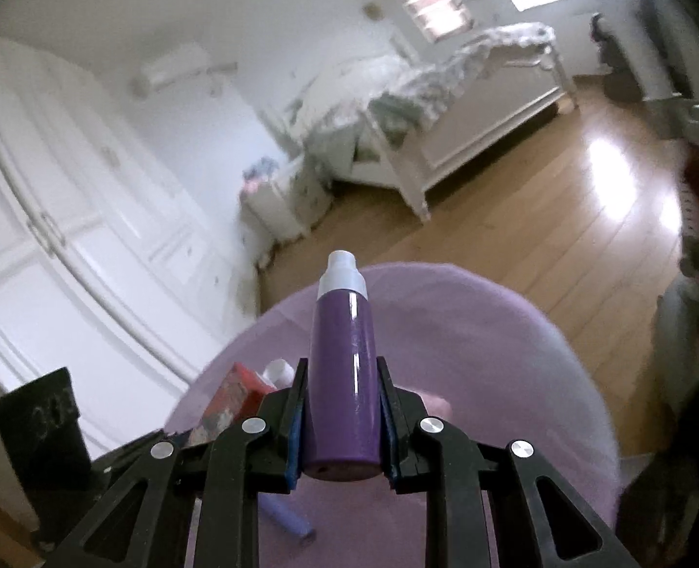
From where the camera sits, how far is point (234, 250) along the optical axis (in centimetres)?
228.1

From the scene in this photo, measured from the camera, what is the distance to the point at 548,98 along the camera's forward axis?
1.54m

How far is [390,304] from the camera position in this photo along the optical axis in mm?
320

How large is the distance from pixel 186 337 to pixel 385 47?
379.6cm

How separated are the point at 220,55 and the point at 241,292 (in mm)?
2792

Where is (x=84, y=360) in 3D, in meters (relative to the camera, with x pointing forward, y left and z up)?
(0.489, 0.621, -0.171)

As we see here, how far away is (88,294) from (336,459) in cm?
88.3

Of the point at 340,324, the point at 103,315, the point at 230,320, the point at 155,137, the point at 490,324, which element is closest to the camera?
the point at 340,324

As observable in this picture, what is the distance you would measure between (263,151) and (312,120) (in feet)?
2.12

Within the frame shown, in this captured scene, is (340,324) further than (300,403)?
Yes

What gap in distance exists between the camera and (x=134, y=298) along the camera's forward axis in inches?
30.93

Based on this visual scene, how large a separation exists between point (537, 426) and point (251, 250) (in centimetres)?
274.8

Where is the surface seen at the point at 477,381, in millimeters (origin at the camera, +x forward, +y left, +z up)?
(196, -93, -69)

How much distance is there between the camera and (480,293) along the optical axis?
0.826 feet

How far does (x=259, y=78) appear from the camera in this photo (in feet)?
8.84

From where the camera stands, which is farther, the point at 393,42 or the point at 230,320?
the point at 393,42

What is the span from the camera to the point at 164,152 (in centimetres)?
206.7

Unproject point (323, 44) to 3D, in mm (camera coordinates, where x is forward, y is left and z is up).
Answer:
(2702, 266, 2812)

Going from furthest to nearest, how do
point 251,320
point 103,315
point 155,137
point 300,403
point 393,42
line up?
point 393,42, point 155,137, point 251,320, point 103,315, point 300,403

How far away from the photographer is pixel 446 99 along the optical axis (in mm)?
1319

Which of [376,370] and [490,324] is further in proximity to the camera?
[490,324]

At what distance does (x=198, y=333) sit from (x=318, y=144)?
2.33 m

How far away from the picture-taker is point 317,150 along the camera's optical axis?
9.072 feet
